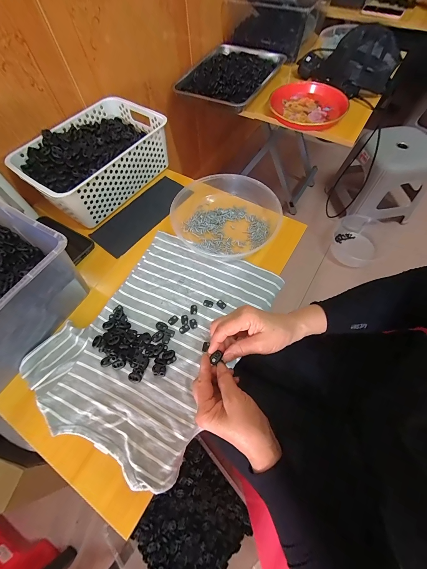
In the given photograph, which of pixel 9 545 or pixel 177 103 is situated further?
pixel 177 103

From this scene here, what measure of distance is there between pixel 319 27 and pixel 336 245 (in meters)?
0.911

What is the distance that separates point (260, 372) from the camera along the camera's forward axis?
0.508 metres

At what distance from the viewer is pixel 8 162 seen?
1.649ft

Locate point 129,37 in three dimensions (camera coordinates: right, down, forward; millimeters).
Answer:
(-266, -786, 787)

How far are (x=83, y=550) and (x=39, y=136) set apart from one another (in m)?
1.106

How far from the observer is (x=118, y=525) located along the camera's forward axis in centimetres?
32.4

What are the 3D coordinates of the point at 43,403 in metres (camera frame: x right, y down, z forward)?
(-0.267, 0.188, 0.390)

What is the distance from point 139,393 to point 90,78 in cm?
73.7

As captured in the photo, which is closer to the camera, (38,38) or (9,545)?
(38,38)

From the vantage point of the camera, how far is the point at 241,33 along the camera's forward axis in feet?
2.986

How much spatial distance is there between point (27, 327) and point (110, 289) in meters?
0.150

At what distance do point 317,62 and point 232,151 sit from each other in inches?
18.43

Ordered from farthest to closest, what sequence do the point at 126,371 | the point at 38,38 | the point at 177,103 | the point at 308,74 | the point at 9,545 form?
the point at 177,103 > the point at 308,74 > the point at 9,545 > the point at 38,38 > the point at 126,371

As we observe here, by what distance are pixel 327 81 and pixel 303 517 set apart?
3.492 ft

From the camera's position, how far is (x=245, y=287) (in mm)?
476

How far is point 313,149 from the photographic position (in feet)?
3.837

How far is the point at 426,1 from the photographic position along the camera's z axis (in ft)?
3.616

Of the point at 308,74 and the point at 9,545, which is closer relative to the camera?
the point at 9,545

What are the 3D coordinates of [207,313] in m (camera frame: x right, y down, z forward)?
(-0.011, 0.053, 0.455)

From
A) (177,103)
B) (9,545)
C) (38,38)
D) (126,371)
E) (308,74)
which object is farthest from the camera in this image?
(177,103)

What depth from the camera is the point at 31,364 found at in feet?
1.366

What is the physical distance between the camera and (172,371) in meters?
0.408
